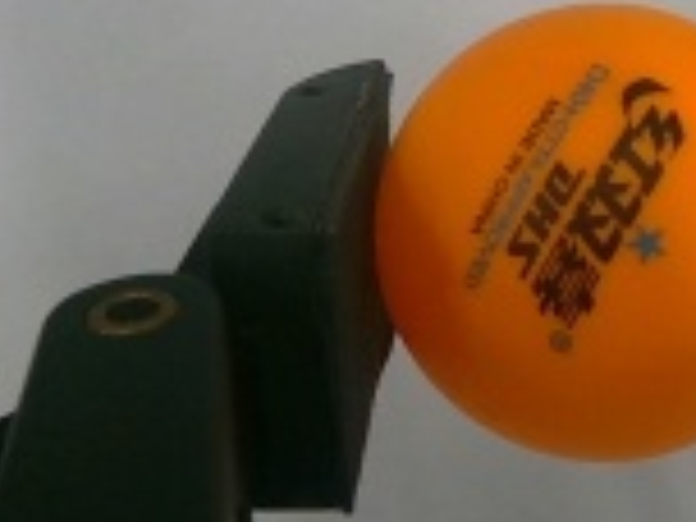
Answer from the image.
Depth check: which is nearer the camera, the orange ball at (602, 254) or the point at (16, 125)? The nearer one is the orange ball at (602, 254).
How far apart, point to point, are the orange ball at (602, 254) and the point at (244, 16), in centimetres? About 10.5 centimetres.
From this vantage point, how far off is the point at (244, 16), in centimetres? Approximately 17.1 centimetres.
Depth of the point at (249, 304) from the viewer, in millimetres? Roughly 81 millimetres from the viewpoint.
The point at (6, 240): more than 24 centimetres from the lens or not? Nope
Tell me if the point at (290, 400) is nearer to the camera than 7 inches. Yep
